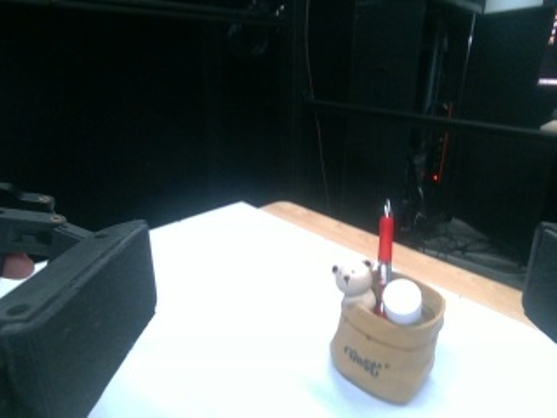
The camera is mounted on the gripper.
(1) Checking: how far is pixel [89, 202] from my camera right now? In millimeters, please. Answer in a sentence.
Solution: The camera sees pixel [89, 202] at a depth of 1171 mm.
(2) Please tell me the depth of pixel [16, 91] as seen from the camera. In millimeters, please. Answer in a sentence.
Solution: The scene depth at pixel [16, 91] is 978 mm.
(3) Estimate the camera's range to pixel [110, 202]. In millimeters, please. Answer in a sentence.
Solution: The estimated depth of pixel [110, 202] from the camera is 1212 mm.
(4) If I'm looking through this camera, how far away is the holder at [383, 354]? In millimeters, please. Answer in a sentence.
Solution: Measured from the camera, the holder at [383, 354] is 272 mm away.
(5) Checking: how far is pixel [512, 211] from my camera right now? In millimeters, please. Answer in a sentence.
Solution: The scene depth at pixel [512, 211] is 1655 mm.
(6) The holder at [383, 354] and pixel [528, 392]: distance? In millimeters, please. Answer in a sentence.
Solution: A string stretched from the holder at [383, 354] to pixel [528, 392] would measure 136 mm.
